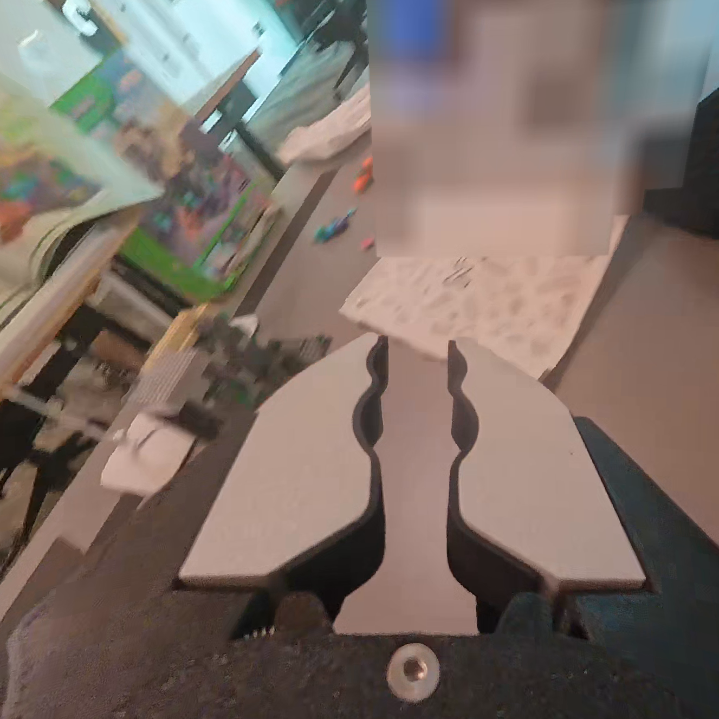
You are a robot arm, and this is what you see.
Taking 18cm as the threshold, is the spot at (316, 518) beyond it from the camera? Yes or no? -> No
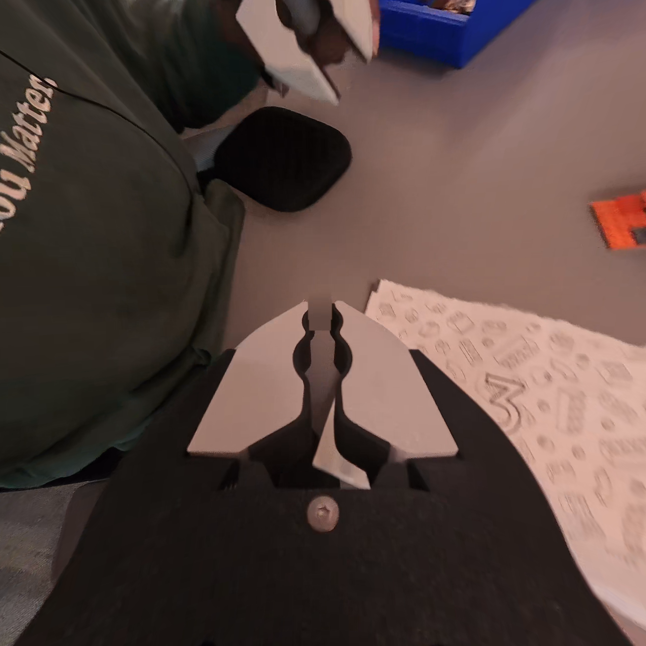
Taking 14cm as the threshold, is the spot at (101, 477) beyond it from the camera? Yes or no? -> Yes
